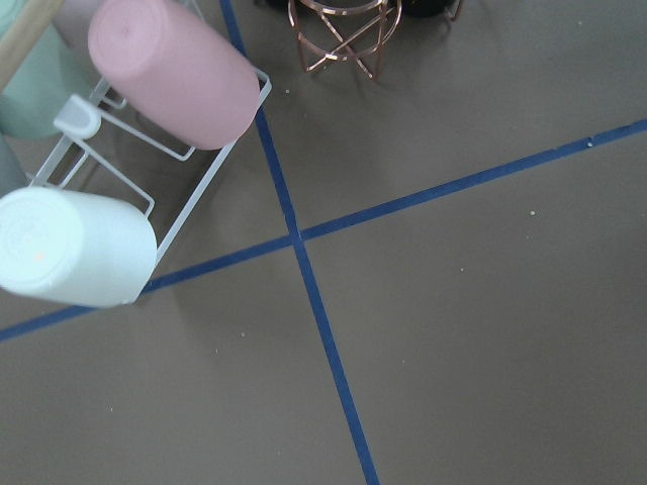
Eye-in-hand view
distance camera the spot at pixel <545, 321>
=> About 391 millimetres
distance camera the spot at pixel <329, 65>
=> About 422 millimetres
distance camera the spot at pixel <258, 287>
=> About 404 millimetres
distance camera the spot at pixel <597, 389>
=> About 383 millimetres
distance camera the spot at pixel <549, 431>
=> About 382 millimetres
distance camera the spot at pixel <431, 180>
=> About 407 millimetres
